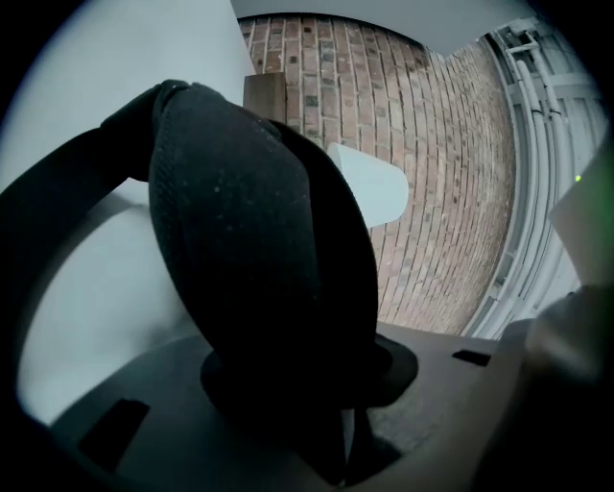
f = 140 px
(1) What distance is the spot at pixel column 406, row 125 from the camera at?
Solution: About 38 centimetres.
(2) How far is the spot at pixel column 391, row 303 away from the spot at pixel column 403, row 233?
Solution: About 36 centimetres.
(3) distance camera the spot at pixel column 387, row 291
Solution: About 61 centimetres.
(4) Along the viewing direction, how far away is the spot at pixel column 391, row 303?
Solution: About 64 centimetres.
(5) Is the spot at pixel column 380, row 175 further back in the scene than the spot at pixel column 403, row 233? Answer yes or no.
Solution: No.
